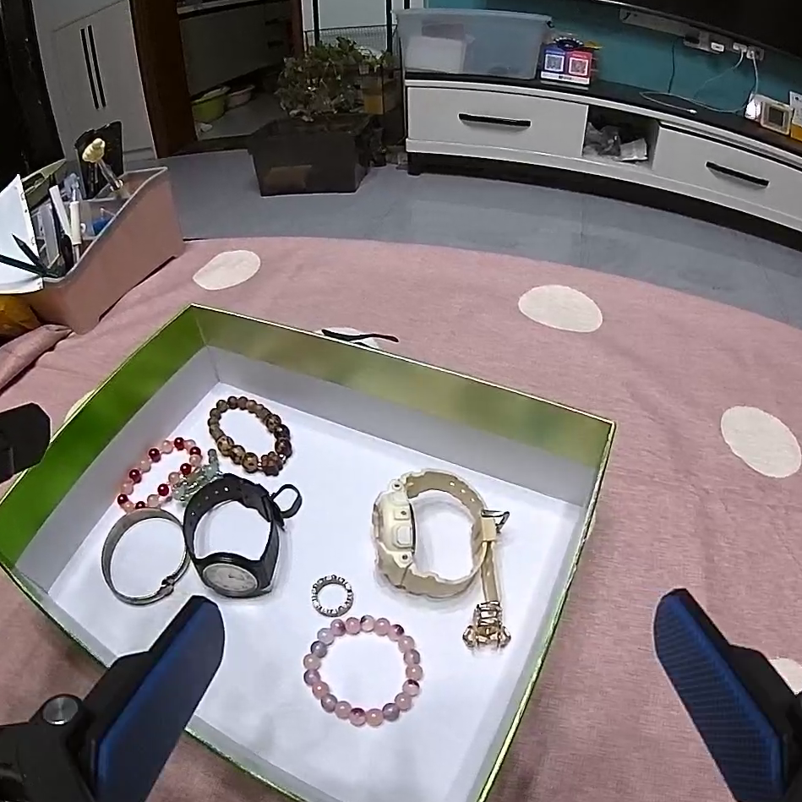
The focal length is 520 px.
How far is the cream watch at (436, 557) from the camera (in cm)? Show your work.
Real span: about 5.8 cm
Edge pixels: (377, 558), (494, 557)
Span in pixels = sqrt((494 - 377)^2 + (558 - 557)^2) = 117 px
Depth = focal length * real span / span in pixels = 520 * 5.8 / 117 = 25.8 cm
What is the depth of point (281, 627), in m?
0.246
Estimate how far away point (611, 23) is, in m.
1.305
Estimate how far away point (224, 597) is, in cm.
25.5
